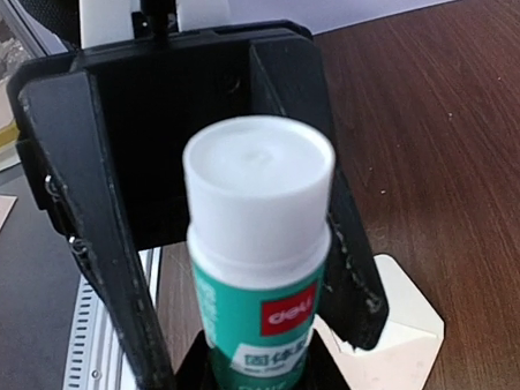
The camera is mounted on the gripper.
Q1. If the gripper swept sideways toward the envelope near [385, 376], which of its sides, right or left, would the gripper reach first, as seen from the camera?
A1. left

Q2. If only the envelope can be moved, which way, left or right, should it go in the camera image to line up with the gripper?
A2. left

